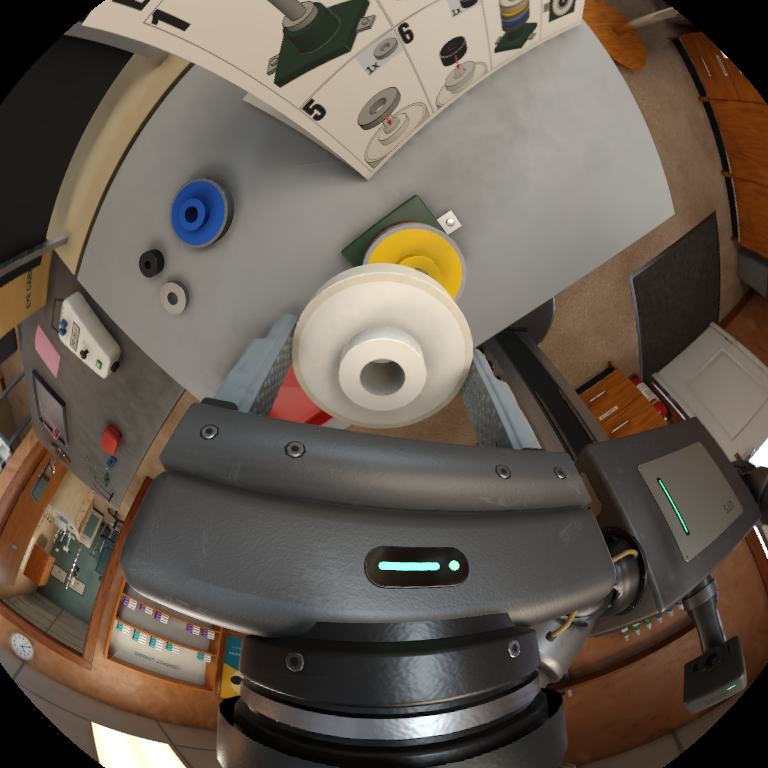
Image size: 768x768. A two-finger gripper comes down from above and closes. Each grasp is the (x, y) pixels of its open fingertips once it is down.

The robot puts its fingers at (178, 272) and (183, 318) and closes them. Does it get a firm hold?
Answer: Yes

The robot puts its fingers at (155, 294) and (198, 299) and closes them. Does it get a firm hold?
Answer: Yes

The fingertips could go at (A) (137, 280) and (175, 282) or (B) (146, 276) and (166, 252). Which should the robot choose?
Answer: B

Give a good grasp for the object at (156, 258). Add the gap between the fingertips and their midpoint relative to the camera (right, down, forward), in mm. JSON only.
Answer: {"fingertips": [[148, 243], [159, 280]], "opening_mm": 59, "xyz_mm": [-324, -172, 286]}

